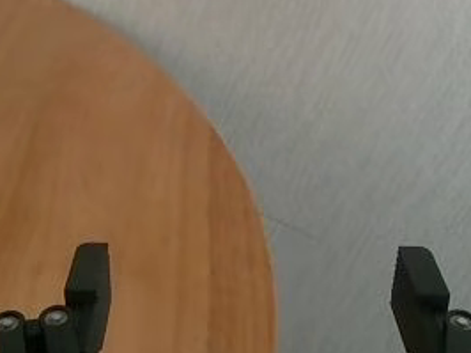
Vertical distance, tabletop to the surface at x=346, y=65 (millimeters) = 45
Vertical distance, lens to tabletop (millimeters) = 252
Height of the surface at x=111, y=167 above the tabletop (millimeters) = 0
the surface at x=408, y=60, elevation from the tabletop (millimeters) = 69
